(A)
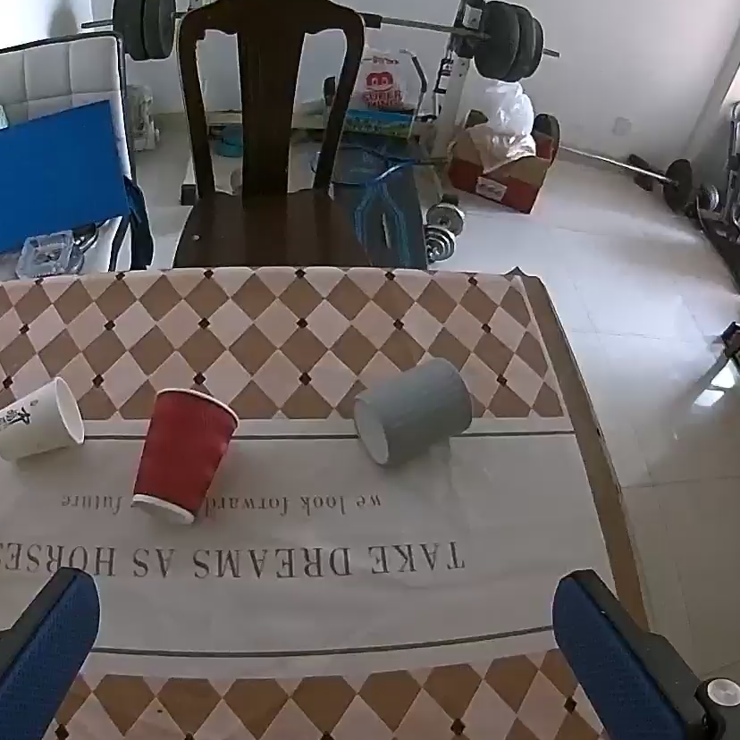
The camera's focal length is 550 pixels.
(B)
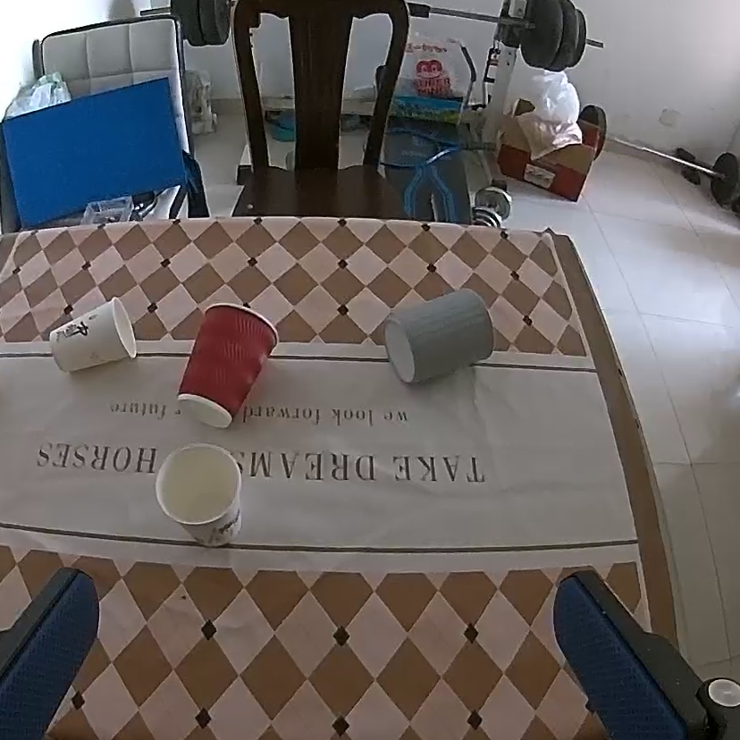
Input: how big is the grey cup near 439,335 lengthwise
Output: Around 12.2 cm.
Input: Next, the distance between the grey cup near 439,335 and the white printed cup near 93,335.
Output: Around 38.1 cm.
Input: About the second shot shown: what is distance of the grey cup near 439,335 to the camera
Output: Around 56.8 cm.
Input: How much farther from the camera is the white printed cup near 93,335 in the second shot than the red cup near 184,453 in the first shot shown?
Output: 8.4 cm.
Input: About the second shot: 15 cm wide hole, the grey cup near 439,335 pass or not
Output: Yes.
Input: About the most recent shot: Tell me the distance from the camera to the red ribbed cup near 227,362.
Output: Around 55.1 cm.
